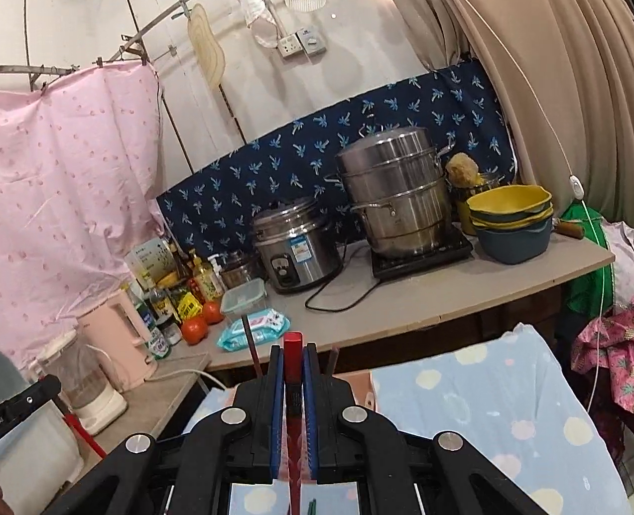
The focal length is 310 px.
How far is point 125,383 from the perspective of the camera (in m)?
0.65

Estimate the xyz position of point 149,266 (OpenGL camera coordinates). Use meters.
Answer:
(-0.673, -0.029, -1.113)

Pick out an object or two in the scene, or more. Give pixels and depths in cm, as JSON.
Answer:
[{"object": "pale blue spotted cloth", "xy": [491, 422], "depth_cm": 33.2}]

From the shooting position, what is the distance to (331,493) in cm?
31.7

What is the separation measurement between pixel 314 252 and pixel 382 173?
0.33 m

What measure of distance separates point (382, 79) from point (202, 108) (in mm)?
766

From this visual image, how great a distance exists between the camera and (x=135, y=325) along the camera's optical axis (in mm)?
667

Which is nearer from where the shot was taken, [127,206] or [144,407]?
[144,407]

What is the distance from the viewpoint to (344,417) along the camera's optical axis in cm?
7.3

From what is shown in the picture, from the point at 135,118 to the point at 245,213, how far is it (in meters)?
0.66

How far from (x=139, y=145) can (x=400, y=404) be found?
130.9cm

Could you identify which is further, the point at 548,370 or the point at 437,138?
the point at 437,138

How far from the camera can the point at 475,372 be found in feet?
1.42

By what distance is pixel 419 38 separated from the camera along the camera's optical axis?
0.93 metres

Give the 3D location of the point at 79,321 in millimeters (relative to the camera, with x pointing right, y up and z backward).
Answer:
(-602, -152, -603)

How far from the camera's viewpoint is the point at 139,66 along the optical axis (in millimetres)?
1014

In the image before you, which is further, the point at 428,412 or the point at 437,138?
the point at 437,138

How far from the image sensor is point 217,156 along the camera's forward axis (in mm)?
1244
